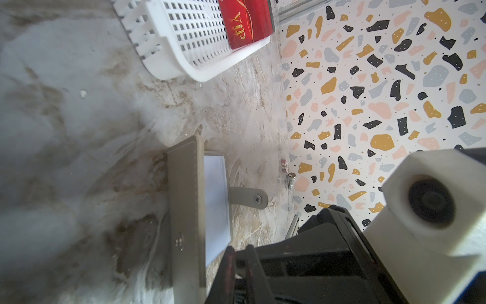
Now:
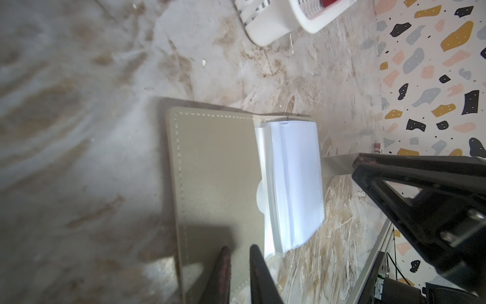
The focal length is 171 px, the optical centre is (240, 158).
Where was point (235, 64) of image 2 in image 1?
[129, 96]
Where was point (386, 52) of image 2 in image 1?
[290, 87]
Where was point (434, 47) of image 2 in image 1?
[317, 90]
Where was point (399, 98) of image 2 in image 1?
[298, 124]
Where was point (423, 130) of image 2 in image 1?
[313, 149]
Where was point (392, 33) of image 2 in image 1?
[293, 74]
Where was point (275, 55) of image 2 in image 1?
[180, 87]
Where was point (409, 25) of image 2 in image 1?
[303, 71]
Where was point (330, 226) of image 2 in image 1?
[239, 238]
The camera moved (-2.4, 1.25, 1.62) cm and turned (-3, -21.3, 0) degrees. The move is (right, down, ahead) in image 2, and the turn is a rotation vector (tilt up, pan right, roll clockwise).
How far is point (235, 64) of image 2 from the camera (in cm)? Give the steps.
In image 1: (129, 96)
Lens distortion: small, but non-square pixels can throw off triangulation
Estimated depth ≈ 11.0 cm
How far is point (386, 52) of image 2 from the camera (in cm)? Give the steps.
In image 1: (290, 87)
Lens distortion: small, but non-square pixels can throw off triangulation
Estimated depth ≈ 51.7 cm
